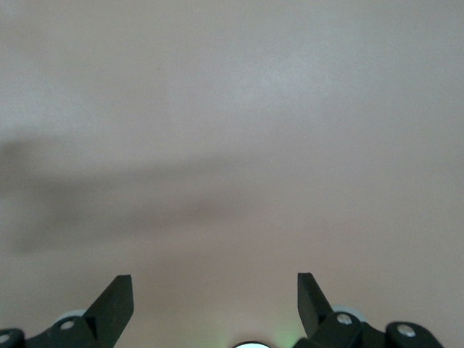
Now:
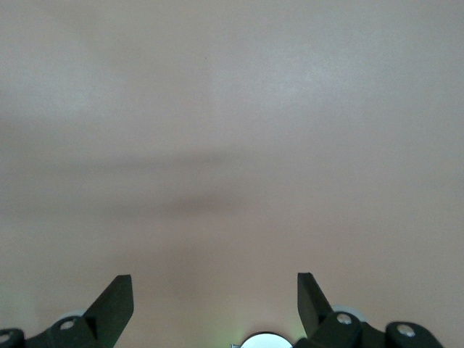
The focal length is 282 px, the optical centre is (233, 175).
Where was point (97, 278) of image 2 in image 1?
[70, 303]
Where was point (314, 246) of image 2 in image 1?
[289, 249]
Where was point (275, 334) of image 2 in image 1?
[260, 344]
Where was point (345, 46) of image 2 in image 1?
[298, 47]
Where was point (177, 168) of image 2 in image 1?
[142, 183]
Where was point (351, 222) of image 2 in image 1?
[323, 222]
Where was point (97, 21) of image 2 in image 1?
[43, 39]
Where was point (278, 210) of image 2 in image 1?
[249, 216]
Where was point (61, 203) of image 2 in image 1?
[25, 229]
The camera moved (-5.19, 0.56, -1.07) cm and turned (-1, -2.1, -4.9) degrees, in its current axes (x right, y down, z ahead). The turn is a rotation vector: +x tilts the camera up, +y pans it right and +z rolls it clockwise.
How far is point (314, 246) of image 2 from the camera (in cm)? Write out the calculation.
In image 1: (289, 249)
Lens distortion: small
Corrected for the turn = (289, 249) rotated by (1, 2.1, 4.9) degrees = (293, 249)
Shift in x = 293 − 314 = -21 px
Pixels from centre = 293 − 233 = 60 px
Depth = (focal length × move right − pixels from centre × move ahead) / shift = (282 × (-5.19) − 60 × (-1.07)) / (-21) = (-1463.58 − (-64.2)) / (-21) = -1399.38 / (-21) = 66.6 cm
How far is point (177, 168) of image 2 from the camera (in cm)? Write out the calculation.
In image 1: (142, 183)
Lens distortion: small
Corrected for the turn = (142, 183) rotated by (1, 2.1, 4.9) degrees = (153, 171)
Shift in x = 153 − 177 = -24 px
Pixels from centre = 153 − 233 = -80 px
Depth = (focal length × move right − pixels from centre × move ahead) / shift = (282 × (-5.19) − (-80) × (-1.07)) / (-24) = (-1463.58 − 85.6) / (-24) = -1549.18 / (-24) = 64.5 cm
